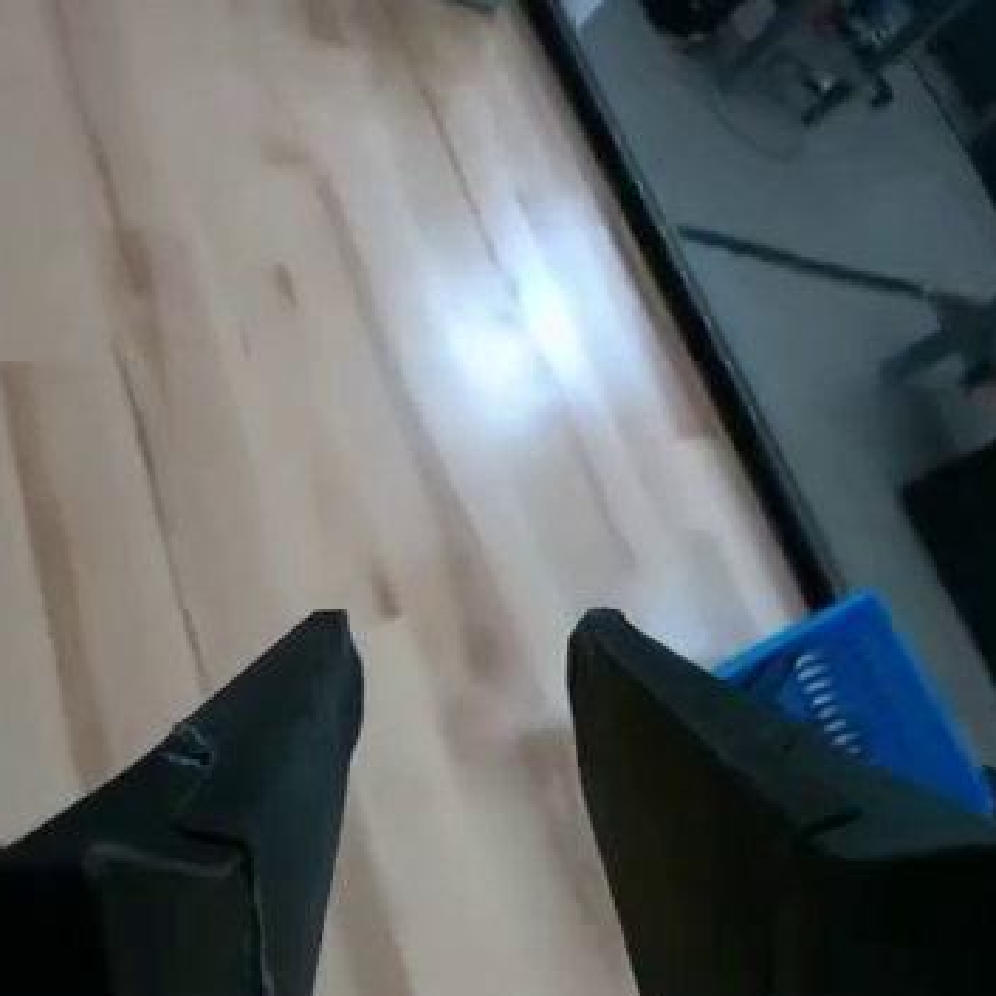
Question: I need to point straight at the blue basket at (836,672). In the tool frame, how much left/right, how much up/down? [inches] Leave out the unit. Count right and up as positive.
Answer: 8.3, -7.2

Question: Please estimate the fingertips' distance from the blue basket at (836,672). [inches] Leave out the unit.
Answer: 16.1

